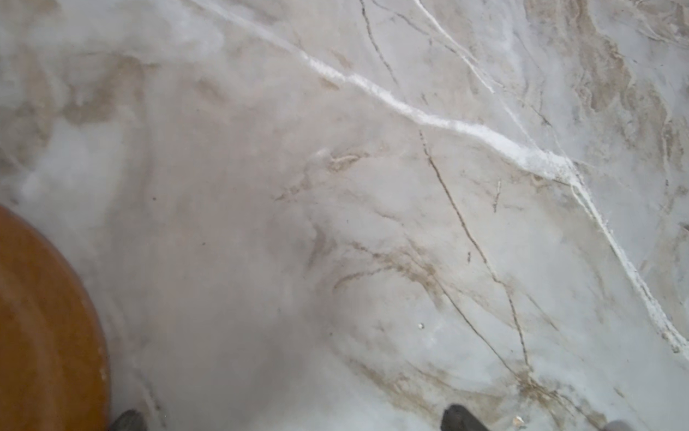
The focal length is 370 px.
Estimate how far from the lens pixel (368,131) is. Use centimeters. Close to 14.0 centimeters.
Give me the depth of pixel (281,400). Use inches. Maybe 4.3 inches.
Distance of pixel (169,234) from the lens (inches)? It's roughly 3.9 inches from the lens.
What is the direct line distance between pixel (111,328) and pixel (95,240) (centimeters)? Around 2.2 centimeters, point to point.
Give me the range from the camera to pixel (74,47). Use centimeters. I'd estimate 9.4 centimeters.
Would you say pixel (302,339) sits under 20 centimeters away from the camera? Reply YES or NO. YES.
